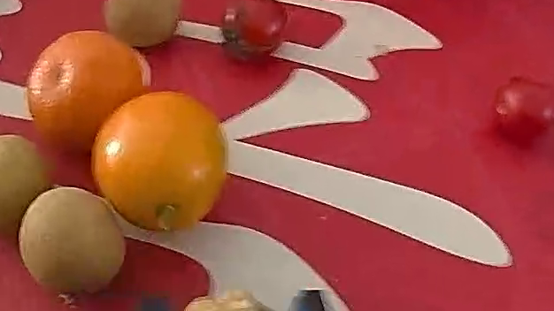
Q: Reading the image from its left edge, does the cherry tomato at pixel <524, 107> come later than the orange at pixel <160, 155>?
A: yes
Q: Turn the image upside down: which of the orange at pixel <160, 155> or the cherry tomato at pixel <524, 107> would now appear higher?
A: the orange
Q: Which way would a fan aimed from the cherry tomato at pixel <524, 107> at the orange at pixel <160, 155> push the air, right or left as seen by the camera?
A: left
